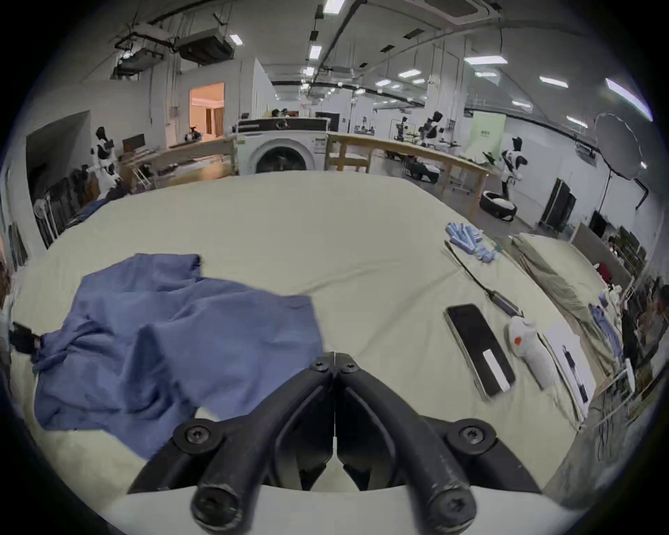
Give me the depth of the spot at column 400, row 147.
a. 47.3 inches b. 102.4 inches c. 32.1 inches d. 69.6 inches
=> a. 47.3 inches
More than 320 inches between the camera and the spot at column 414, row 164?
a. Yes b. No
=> b. No
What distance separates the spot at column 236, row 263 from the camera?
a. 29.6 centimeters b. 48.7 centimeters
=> a. 29.6 centimeters
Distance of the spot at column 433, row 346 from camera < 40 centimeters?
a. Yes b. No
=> a. Yes
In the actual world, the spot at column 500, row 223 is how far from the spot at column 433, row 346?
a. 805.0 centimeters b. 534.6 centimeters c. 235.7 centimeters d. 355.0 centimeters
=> d. 355.0 centimeters
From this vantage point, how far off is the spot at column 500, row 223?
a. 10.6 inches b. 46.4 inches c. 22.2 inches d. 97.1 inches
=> d. 97.1 inches
